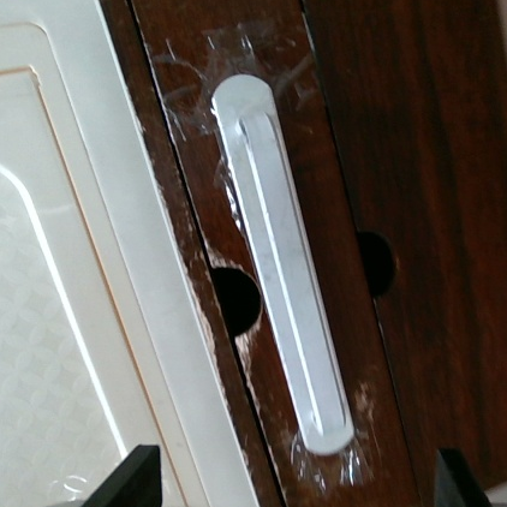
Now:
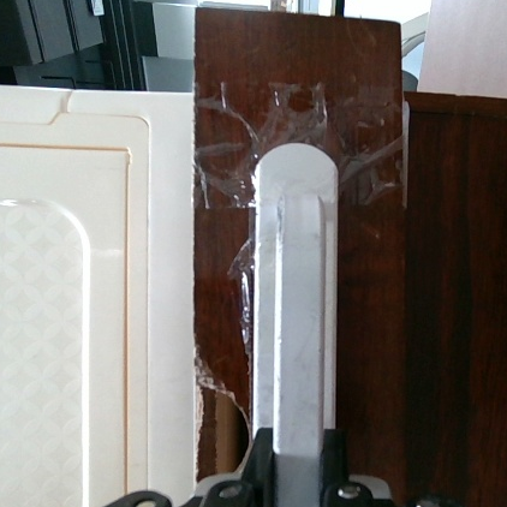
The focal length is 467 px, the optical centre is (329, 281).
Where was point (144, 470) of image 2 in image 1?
[170, 405]
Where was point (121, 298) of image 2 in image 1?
[86, 241]
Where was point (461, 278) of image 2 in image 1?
[436, 131]
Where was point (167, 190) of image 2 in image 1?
[95, 107]
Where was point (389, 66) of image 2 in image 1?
moved
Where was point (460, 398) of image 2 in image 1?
[457, 253]
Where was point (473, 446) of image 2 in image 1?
[478, 295]
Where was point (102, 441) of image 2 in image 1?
[118, 389]
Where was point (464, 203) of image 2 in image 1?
[423, 49]
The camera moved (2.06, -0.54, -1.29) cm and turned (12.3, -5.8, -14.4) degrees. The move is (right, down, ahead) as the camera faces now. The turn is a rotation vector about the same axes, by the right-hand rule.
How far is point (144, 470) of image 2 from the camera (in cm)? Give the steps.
Same point in image 1: (170, 405)
Lens distortion: small
Without the rotation = (170, 405) rotated by (-12.3, 5.8, 14.4) degrees = (172, 472)
Parallax in x = 172 - 144 = 28 px
Pixels from centre = 172 - 329 = -157 px
Depth = (focal length * move right - pixels from centre * move ahead) / parallax = (467 * 2.06 - (-157) * (-1.29)) / 28 = (962.02 - 202.53) / 28 = 759.49 / 28 = 27.1 cm
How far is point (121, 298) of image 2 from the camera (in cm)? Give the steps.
Same point in image 1: (86, 241)
Lens distortion: small
Without the rotation = (86, 241) rotated by (-12.3, 5.8, 14.4) degrees = (149, 290)
Parallax in x = 149 - 121 = 28 px
Pixels from centre = 149 - 329 = -180 px
Depth = (focal length * move right - pixels from centre * move ahead) / parallax = (467 * 2.06 - (-180) * (-1.29)) / 28 = (962.02 - 232.2) / 28 = 729.82 / 28 = 26.1 cm
